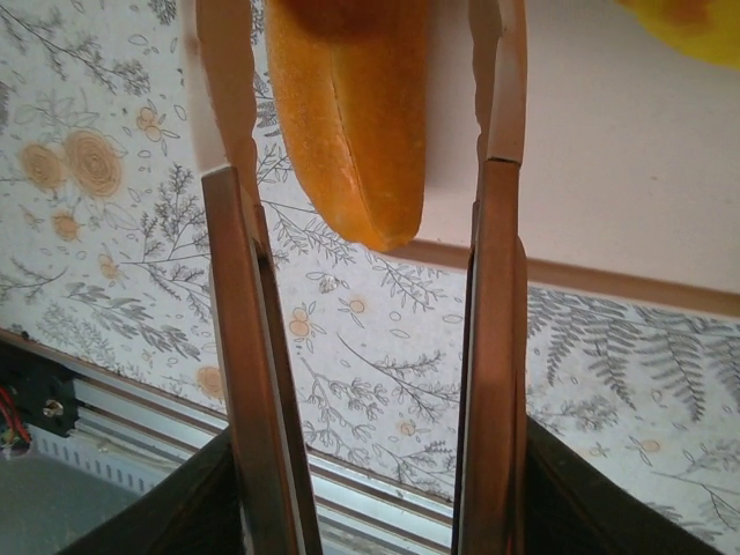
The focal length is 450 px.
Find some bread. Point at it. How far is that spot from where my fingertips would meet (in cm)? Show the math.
Where the fingertips would meet: at (381, 432), depth ≈ 9.6 cm
Bread: at (345, 58), depth ≈ 13.7 cm
Ahead = object depth - fingertip depth = 13.7 - 9.6 = 4.1 cm
Right of the fingertips ≈ -1.0 cm
Down from the fingertips ≈ -10.0 cm
Total distance = √(ahead² + right² + down²) = √(4.1² + (-1.0)² + (-10.0)²) = 10.9 cm
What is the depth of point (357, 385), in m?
0.28
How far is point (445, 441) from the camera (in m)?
0.28
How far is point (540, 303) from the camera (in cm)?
22.4
